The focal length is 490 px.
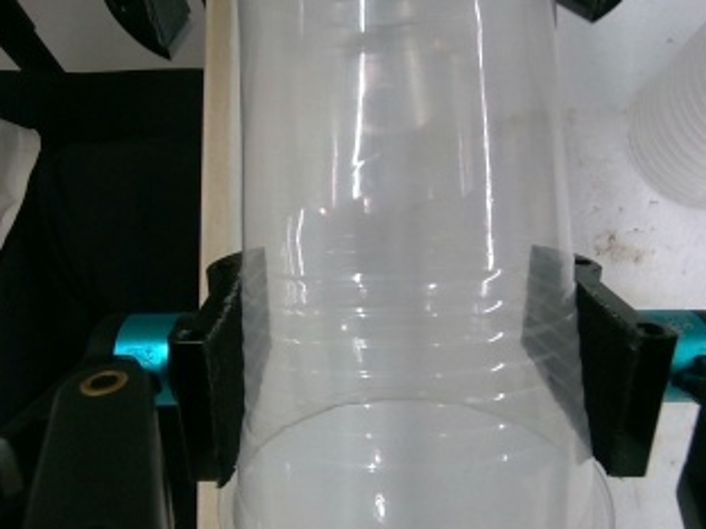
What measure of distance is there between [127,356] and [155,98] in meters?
0.48

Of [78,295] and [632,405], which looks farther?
[78,295]

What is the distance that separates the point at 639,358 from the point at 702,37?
0.582 ft

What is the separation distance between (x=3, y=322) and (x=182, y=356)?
334 mm

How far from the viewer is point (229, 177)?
23.9cm

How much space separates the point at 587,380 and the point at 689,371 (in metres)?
0.01

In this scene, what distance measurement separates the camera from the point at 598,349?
2.95 inches

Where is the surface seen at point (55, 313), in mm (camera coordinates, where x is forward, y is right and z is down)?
(348, -213, 35)

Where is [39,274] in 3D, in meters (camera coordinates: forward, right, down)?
(0.350, -0.226, 0.007)

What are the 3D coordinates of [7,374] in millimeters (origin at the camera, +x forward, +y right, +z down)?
(320, -228, 73)

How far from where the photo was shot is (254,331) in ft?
0.27

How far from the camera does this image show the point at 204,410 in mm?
72

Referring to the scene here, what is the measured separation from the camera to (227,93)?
9.85 inches

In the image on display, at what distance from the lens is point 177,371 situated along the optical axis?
0.233 ft

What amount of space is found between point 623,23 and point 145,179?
13.36 inches

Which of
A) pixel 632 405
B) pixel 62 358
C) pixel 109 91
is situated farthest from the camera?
pixel 109 91

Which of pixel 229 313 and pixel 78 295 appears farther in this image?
pixel 78 295

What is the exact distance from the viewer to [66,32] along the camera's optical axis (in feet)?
3.43

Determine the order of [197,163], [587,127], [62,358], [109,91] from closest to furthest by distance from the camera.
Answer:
[587,127] < [62,358] < [197,163] < [109,91]

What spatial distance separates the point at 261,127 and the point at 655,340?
0.07 meters

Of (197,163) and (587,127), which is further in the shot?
(197,163)

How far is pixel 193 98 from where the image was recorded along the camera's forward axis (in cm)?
48.0

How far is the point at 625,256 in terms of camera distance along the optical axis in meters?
0.22
